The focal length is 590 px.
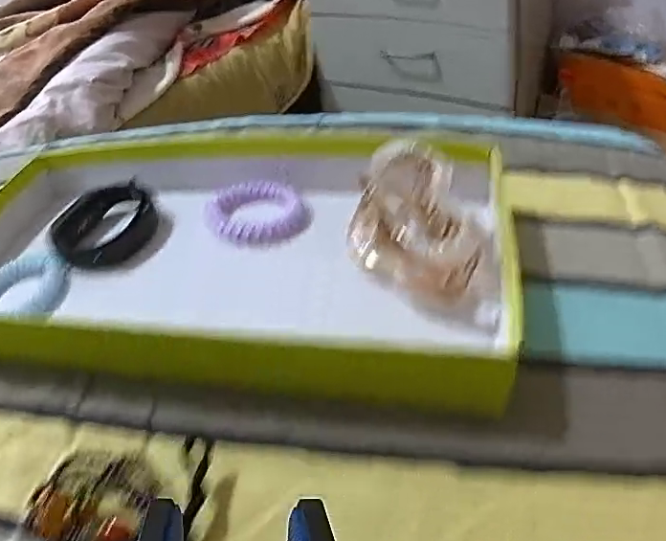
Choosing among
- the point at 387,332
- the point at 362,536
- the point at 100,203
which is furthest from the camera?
the point at 100,203

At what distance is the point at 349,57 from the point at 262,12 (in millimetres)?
185

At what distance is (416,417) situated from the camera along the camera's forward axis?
207mm

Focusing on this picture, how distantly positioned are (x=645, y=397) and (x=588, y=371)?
27 mm

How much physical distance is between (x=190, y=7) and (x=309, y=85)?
28.0cm

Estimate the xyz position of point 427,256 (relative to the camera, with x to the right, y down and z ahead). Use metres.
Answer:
(0.037, -0.006, 0.231)

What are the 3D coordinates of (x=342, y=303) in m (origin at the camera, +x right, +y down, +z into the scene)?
(0.004, 0.014, 0.256)

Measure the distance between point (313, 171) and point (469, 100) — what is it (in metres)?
0.765

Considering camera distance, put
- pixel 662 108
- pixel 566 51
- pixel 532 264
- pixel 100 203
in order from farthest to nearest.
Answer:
pixel 566 51
pixel 662 108
pixel 100 203
pixel 532 264

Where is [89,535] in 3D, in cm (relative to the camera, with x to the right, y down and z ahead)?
(-7.8, 8.5, 16.6)

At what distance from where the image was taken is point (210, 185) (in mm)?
339

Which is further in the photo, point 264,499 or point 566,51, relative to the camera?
point 566,51

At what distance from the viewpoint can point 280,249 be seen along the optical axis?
0.289m

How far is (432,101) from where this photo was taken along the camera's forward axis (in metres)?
1.036

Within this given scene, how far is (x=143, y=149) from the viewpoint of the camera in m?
0.334

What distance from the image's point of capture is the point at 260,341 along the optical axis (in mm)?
198

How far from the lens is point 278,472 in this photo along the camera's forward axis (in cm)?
19.2

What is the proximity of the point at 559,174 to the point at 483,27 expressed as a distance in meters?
0.670

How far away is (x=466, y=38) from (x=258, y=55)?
36.2 centimetres

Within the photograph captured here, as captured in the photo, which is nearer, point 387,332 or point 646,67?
point 387,332

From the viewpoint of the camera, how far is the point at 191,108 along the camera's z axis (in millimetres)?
911

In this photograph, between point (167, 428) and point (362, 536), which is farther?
point (167, 428)

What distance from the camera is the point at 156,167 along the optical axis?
13.31 inches
